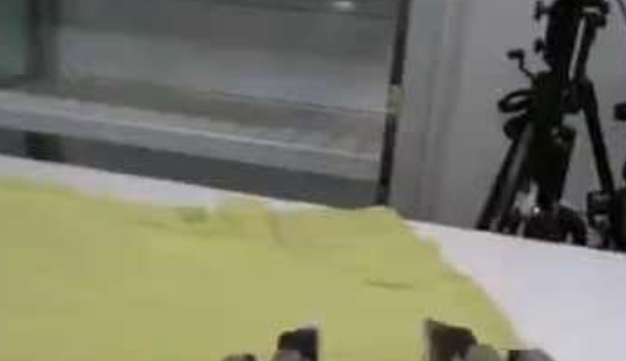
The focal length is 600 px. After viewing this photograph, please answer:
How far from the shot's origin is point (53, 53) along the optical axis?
1.515 metres

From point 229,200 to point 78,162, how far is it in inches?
45.46

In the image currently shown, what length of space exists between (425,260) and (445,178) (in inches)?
42.09

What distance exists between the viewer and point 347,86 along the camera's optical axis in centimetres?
131.6

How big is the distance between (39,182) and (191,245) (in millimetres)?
192

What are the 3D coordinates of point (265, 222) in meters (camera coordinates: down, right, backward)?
(0.033, -0.036, -0.470)

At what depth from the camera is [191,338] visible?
12.05 inches

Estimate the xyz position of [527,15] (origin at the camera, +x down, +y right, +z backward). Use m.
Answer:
(-0.371, 0.484, -1.338)

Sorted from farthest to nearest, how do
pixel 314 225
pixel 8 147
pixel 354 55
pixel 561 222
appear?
pixel 8 147 > pixel 354 55 > pixel 561 222 > pixel 314 225

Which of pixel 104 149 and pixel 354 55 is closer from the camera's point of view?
pixel 354 55

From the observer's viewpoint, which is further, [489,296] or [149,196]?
[149,196]

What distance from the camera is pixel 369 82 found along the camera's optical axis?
1299 millimetres

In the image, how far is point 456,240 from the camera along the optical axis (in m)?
0.462

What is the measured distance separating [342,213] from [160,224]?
0.143m

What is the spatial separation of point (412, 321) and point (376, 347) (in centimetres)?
3.6

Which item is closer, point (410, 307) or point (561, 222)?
point (410, 307)

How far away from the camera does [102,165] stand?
1.527m

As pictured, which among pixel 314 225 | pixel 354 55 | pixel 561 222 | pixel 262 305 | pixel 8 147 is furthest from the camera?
pixel 8 147

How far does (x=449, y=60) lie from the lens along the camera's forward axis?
139.5 centimetres

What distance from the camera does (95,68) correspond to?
4.922 ft

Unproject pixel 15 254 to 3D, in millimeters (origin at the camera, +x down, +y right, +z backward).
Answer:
(47, -186, -389)

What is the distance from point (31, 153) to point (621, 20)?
1431 mm

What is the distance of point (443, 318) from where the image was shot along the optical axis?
33.9 centimetres
